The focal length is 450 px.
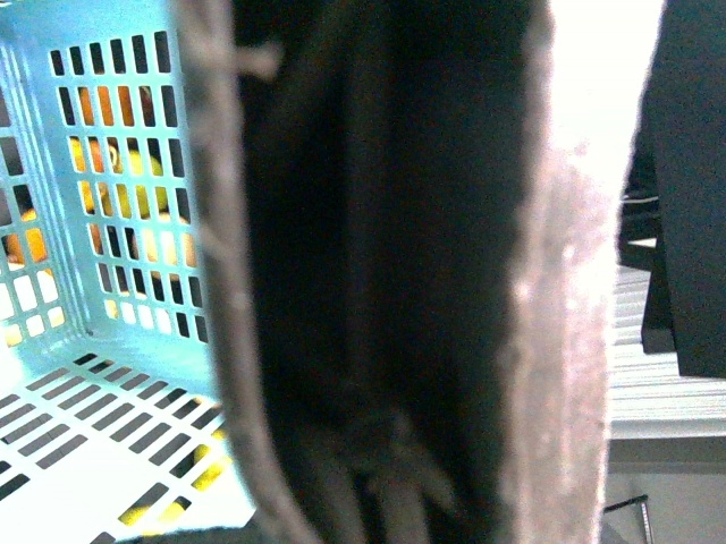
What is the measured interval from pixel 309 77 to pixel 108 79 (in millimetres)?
239

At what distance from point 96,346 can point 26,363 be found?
0.041m

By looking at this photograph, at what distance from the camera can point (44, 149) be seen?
0.286m

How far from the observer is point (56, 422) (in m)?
0.260

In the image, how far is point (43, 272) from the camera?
0.990 feet

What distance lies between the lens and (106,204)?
11.58 inches

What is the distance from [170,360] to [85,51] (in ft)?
0.635

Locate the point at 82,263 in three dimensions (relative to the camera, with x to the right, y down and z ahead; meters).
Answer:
(-0.194, -0.010, 0.310)

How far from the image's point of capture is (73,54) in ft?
0.861

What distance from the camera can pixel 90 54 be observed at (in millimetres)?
260

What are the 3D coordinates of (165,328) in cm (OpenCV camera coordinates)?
(-13.4, 3.4, 30.6)

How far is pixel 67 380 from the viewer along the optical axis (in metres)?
0.293

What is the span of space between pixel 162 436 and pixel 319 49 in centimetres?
23.6

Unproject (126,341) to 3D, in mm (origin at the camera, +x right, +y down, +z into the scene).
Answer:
(-166, 45, 317)

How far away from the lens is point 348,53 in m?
0.083

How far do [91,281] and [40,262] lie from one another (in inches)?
1.28

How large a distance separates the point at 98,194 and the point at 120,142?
0.040 meters

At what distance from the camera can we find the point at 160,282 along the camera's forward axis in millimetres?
297

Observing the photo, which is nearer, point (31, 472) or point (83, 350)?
point (31, 472)
